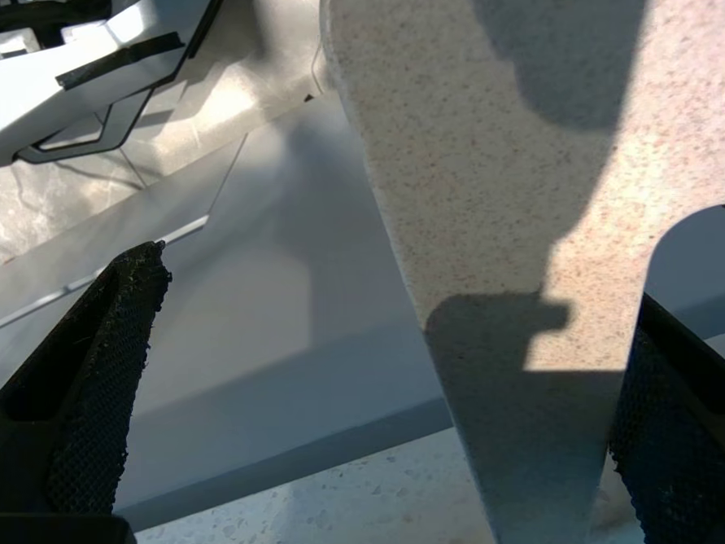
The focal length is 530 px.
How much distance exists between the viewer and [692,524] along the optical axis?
76 mm

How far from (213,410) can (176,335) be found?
103mm

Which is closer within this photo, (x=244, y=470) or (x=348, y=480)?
(x=348, y=480)

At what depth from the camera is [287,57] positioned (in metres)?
0.843

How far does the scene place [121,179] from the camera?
0.910 m

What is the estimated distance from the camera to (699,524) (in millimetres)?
74

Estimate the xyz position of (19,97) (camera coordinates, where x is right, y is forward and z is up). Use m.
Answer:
(-0.420, 0.601, 0.215)

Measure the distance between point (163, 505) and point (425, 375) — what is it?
0.377 feet

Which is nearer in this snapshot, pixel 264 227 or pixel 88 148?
pixel 264 227

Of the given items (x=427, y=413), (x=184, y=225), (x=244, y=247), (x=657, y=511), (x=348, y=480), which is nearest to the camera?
(x=657, y=511)

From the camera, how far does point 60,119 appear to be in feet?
2.099

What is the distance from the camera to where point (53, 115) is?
24.84 inches

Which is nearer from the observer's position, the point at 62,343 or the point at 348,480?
the point at 62,343

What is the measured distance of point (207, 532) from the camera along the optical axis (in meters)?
0.152

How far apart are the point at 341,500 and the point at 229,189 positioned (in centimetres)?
48.2

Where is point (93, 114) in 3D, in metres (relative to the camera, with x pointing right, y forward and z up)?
(-0.346, 0.644, 0.203)

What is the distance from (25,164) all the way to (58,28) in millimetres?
350

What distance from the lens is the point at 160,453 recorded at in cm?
22.8

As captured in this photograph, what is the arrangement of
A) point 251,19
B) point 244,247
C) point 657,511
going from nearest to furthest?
point 657,511 < point 244,247 < point 251,19

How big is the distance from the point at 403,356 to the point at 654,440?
0.135 meters

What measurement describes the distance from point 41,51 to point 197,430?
57.4 centimetres

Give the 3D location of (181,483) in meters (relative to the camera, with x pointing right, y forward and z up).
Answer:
(-0.074, 0.206, -0.086)

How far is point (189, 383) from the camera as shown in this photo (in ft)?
0.882
